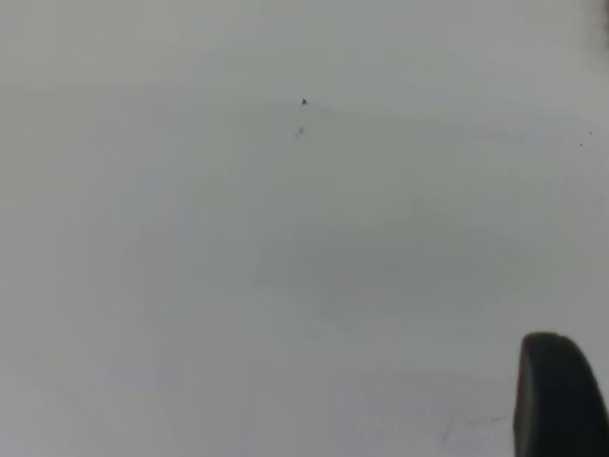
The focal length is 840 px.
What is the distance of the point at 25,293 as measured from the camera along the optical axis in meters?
0.467

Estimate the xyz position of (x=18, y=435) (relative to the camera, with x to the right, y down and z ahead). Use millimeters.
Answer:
(-140, 102, 435)

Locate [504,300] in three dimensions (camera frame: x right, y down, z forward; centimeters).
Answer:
(10.7, 3.9, 44.6)

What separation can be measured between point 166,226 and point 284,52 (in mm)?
134

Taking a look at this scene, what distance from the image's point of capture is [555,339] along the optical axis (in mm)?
436

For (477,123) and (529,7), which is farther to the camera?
(529,7)

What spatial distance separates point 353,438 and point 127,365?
122 mm

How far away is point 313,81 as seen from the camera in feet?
1.687

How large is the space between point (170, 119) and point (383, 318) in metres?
0.178

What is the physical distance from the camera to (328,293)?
0.454 m

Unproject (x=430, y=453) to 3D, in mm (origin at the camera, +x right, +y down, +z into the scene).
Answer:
(62, 111, 415)

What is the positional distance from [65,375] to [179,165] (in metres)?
0.131

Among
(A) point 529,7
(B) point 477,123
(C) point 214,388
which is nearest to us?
(C) point 214,388

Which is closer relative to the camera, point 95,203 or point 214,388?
point 214,388

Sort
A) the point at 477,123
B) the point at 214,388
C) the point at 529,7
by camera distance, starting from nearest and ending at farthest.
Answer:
the point at 214,388 < the point at 477,123 < the point at 529,7

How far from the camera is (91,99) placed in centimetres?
51.8

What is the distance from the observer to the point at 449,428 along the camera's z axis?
1.376 feet

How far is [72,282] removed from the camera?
46.7 cm

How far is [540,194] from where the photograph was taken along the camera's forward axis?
18.56 inches

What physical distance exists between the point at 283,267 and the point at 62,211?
129 millimetres

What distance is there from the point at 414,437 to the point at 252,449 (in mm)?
79

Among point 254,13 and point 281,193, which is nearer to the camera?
point 281,193

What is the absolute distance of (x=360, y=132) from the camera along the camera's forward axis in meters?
0.497
